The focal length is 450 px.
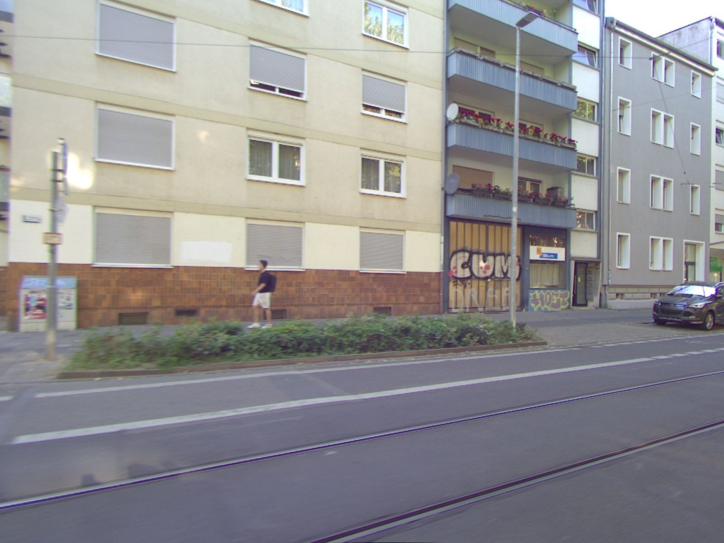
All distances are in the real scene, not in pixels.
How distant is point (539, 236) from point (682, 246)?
1257 cm

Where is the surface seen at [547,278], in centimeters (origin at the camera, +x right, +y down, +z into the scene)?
(899, 35, 2107)

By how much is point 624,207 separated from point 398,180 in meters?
14.0

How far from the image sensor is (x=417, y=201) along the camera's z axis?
17288 mm

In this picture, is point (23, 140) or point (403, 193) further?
point (403, 193)

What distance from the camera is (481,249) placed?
1882 cm

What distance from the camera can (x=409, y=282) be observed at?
1710 cm

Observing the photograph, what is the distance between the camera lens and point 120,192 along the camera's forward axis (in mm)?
12829

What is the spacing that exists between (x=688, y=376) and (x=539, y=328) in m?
6.62

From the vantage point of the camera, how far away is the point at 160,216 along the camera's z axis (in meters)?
13.3

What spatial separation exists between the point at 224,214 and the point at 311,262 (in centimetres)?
315

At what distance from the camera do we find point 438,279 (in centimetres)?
1759

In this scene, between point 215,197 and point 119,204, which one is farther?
point 215,197

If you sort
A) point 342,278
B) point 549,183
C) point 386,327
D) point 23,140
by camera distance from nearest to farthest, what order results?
point 386,327, point 23,140, point 342,278, point 549,183

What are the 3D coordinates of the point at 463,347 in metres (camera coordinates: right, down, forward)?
(2.39, 1.71, 10.32)

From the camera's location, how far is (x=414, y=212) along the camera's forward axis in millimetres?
17203

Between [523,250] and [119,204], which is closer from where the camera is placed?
[119,204]

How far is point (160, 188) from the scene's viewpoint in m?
13.3

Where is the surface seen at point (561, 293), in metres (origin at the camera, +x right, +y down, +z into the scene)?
(9.68, 1.02, 20.98)

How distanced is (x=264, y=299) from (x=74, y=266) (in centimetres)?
496

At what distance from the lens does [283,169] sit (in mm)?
15403

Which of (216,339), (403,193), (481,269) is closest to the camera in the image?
(216,339)

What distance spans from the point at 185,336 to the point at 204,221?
647cm
